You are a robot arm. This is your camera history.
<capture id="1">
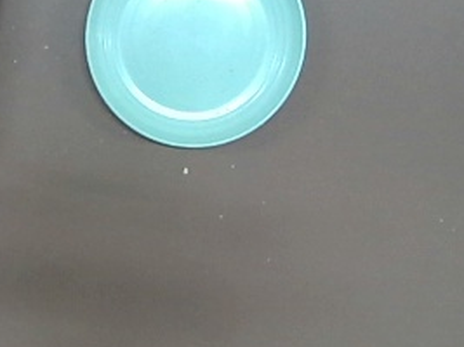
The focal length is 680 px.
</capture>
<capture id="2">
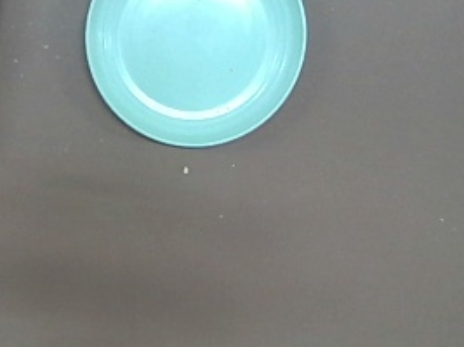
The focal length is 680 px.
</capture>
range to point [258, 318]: 70.0 cm
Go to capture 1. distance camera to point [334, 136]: 66.9 cm
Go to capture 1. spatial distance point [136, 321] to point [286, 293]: 15.3 cm
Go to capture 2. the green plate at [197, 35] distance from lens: 61.8 cm
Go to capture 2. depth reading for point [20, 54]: 60.2 cm
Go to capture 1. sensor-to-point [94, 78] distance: 59.7 cm
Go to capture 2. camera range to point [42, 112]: 61.8 cm
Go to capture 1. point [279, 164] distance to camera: 66.7 cm
